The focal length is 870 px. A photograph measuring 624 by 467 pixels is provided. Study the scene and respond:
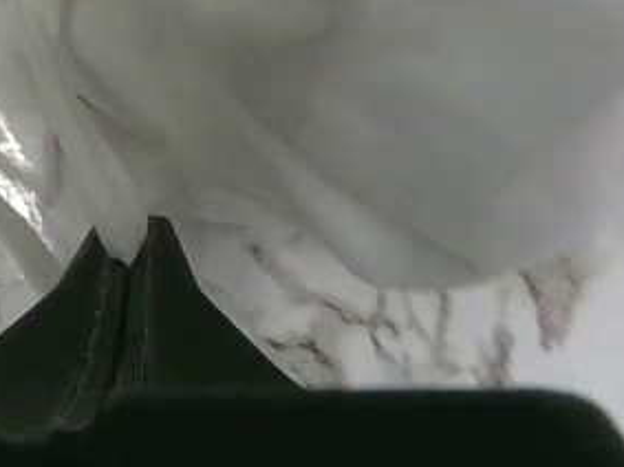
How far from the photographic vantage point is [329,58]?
0.323ft

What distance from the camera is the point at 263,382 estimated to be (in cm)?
8.5

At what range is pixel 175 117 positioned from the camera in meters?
0.139

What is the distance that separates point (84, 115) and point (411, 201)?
2.49 inches

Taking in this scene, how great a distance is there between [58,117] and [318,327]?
69 mm

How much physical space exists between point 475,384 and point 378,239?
0.080 metres

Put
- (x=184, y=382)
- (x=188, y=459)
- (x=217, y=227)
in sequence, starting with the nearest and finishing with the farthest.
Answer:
(x=188, y=459) < (x=184, y=382) < (x=217, y=227)

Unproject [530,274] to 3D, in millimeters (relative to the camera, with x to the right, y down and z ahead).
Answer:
(43, 8, 186)

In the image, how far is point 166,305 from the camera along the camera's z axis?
0.101 meters

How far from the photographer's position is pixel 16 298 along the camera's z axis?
0.559 feet

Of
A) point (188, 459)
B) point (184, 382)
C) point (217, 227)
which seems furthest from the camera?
point (217, 227)

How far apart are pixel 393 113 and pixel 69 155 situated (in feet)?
0.246

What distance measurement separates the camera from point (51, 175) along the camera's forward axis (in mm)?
159

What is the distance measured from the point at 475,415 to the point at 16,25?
12.9 centimetres

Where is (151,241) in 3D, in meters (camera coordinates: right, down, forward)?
(-0.024, 0.001, 0.127)

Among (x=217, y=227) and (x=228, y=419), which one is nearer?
(x=228, y=419)

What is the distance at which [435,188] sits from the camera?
4.74 inches

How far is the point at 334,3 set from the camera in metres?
0.090

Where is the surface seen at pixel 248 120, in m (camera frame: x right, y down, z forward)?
(-0.009, -0.016, 0.120)

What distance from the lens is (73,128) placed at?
0.154m

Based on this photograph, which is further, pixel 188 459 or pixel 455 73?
pixel 455 73

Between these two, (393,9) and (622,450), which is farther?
(393,9)

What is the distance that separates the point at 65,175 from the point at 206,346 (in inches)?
3.17
